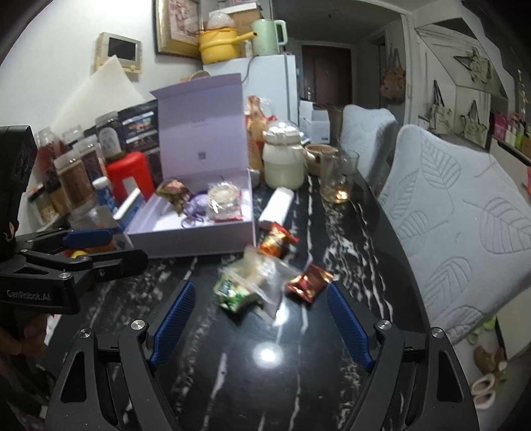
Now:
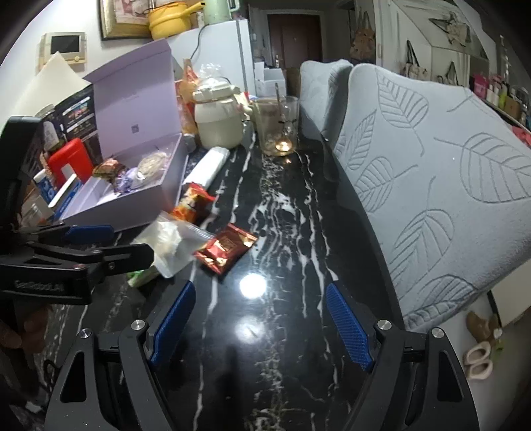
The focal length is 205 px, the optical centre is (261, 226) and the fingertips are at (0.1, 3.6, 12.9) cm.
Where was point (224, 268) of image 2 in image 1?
[312, 298]
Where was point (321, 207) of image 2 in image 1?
[376, 253]
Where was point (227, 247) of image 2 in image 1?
[313, 282]
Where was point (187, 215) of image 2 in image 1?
[275, 251]
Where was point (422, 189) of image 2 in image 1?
[450, 241]
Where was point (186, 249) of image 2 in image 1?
[281, 281]
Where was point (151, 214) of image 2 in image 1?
[233, 245]
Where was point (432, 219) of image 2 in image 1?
[456, 265]
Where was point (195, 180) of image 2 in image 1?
[272, 218]
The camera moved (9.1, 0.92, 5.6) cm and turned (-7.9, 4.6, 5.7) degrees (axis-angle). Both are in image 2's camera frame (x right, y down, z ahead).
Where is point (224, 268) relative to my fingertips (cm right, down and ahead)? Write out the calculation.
In image 1: (312, 298)
Lens distortion: too large to triangulate
Estimated depth ≈ 20.6 cm
Right of the camera ≈ -3.9 cm
Down from the camera ≈ 4.4 cm
From the fingertips = (right, down, depth) - fingertips = (-3.9, 4.4, 20.6) - (0.1, 3.6, 12.9) = (-4.0, 0.8, 7.7) cm
Between the fingers? no
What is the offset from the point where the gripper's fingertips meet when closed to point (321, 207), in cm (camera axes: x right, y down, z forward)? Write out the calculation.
In image 1: (376, 253)
Lens distortion: too large to triangulate
Estimated depth ≈ 26.9 cm
Right of the camera ≈ 8.2 cm
Down from the camera ≈ -2.6 cm
From the fingertips = (right, down, depth) - fingertips = (8.2, -2.6, 26.9) - (0.1, 3.6, 12.9) = (8.1, -6.2, 14.0) cm
Between the fingers? no
